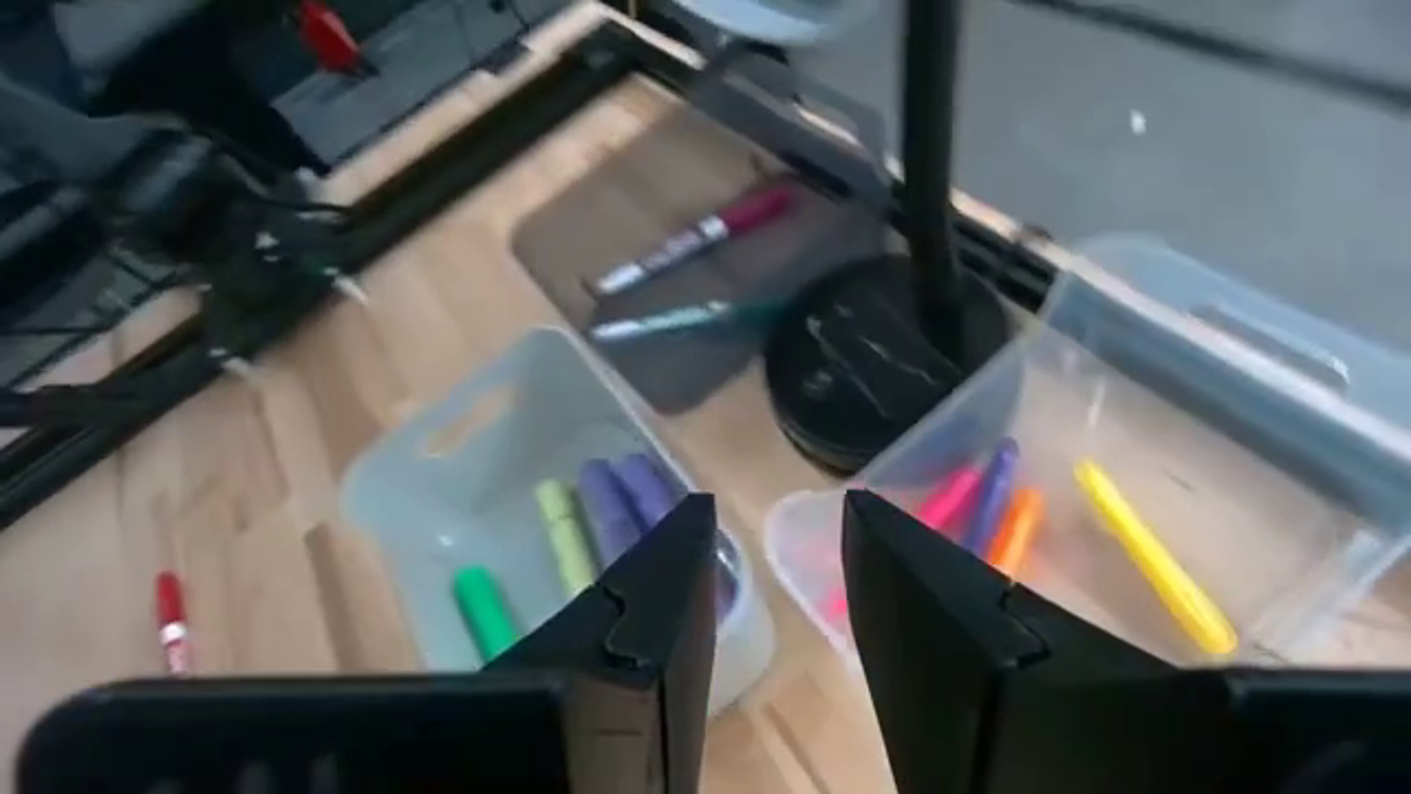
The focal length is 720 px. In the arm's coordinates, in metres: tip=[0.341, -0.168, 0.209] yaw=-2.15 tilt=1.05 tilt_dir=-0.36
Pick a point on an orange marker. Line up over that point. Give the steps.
Orange marker: at (1021, 521)
Going straight down, the gripper lands at: (946, 767)
Gap right in the picture ≈ 0.049 m
Gap up in the picture ≈ 0.089 m
Picture right, in the arm's axes = (cos(yaw), sin(yaw)) = (cos(-2.15), sin(-2.15)) = (-0.547, -0.837)
Picture up, in the arm's axes = (-sin(yaw), cos(yaw)) = (0.837, -0.547)
Move = gap right × picture right + gap up × picture up = 0.049 × (-0.547, -0.837) + 0.089 × (0.837, -0.547) = (0.048, -0.090) m
Target = tip + move = (0.341, -0.168) + (0.048, -0.090) = (0.389, -0.258) m
Length of the move = √(0.048² + (-0.090)²) = 0.102 m
Already lined up (within 0.02 m)? 0.102 ≥ 0.02, so no
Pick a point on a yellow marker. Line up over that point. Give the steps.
Yellow marker: at (1182, 596)
Going straight down, the gripper lands at: (946, 767)
Gap right in the picture ≈ 0.098 m
Gap up in the picture ≈ 0.051 m
Picture right, in the arm's axes = (cos(yaw), sin(yaw)) = (cos(-2.15), sin(-2.15)) = (-0.547, -0.837)
Picture up, in the arm's axes = (-sin(yaw), cos(yaw)) = (0.837, -0.547)
Move = gap right × picture right + gap up × picture up = 0.098 × (-0.547, -0.837) + 0.051 × (0.837, -0.547) = (-0.011, -0.110) m
Target = tip + move = (0.341, -0.168) + (-0.011, -0.110) = (0.330, -0.278) m
Length of the move = √((-0.011)² + (-0.110)²) = 0.111 m
Already lined up (within 0.02 m)? 0.111 ≥ 0.02, so no
